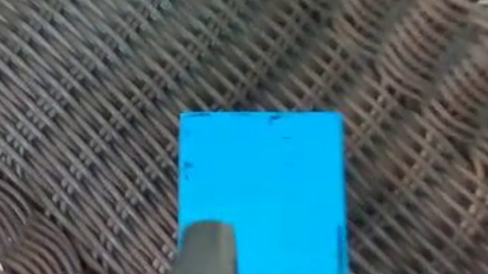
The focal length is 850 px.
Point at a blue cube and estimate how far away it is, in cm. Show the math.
Pixel: (262, 172)
Edge pixels: (179, 195), (344, 195)
Apparent size = 344 - 179 = 165 px
Physical size ≈ 4.9 cm
Distance from the camera = focal length * physical size / apparent size = 850 * 4.9 / 165 = 25.2 cm
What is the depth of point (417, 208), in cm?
30.4
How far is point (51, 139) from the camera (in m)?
0.309
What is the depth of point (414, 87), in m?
0.304
